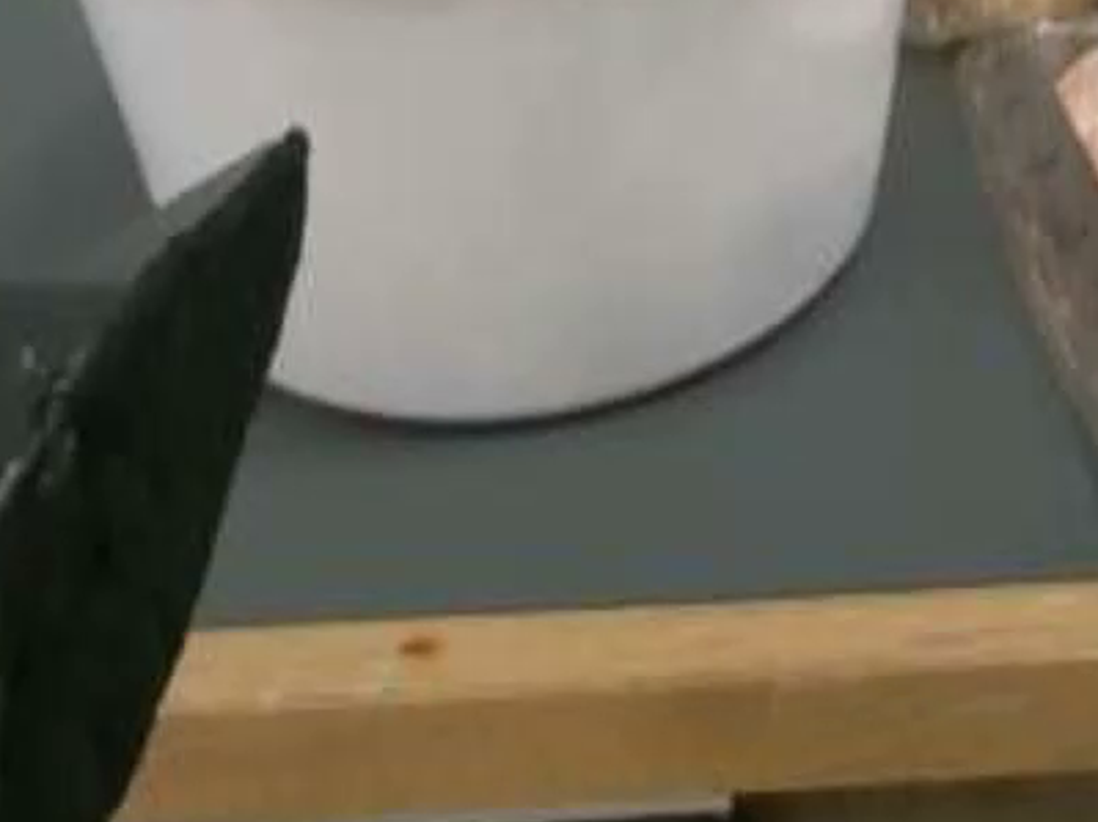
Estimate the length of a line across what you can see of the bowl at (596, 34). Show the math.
Actual size ≈ 17.1 cm
Opposite edges: (109, 79), (901, 7)
Size in the image = √((901 − 109)² + (79 − 7)²) = 795 px
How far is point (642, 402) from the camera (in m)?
0.296
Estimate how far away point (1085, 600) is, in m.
0.248
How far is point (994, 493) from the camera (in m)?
0.270
